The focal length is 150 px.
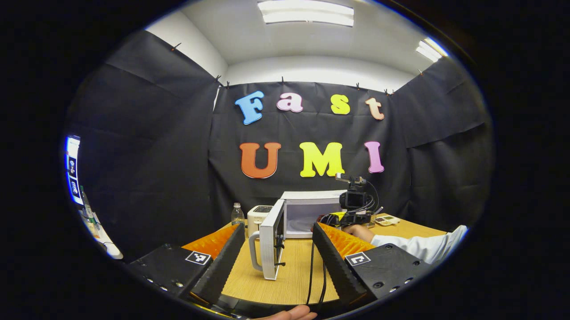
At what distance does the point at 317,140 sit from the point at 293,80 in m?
0.76

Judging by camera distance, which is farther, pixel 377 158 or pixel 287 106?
pixel 287 106

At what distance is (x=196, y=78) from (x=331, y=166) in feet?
4.48

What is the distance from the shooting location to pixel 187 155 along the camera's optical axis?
805 millimetres

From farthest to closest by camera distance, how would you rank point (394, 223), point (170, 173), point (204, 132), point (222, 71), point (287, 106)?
point (222, 71), point (287, 106), point (204, 132), point (170, 173), point (394, 223)

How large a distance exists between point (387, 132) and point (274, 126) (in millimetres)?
1011

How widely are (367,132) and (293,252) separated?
44.79 inches

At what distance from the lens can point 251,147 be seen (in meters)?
1.05

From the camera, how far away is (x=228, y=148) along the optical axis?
102.9 centimetres

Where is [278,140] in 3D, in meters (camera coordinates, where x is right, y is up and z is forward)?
(-0.030, 0.190, 1.068)

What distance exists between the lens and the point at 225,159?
39.56 inches

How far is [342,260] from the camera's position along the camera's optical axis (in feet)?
0.23

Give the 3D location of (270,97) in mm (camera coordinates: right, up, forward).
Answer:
(-102, 661, 1144)

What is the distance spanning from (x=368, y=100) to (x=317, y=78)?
578 millimetres

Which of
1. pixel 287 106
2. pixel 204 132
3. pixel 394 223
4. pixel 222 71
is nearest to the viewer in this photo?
pixel 394 223

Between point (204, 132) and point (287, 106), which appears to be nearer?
point (204, 132)

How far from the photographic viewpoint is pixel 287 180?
39.71 inches

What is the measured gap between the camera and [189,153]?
827 millimetres

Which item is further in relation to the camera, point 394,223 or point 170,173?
point 170,173

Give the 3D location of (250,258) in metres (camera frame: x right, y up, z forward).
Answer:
(-0.116, -0.404, 0.402)

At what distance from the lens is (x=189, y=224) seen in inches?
28.76

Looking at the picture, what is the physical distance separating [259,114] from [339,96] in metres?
0.77

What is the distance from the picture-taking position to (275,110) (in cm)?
111.7
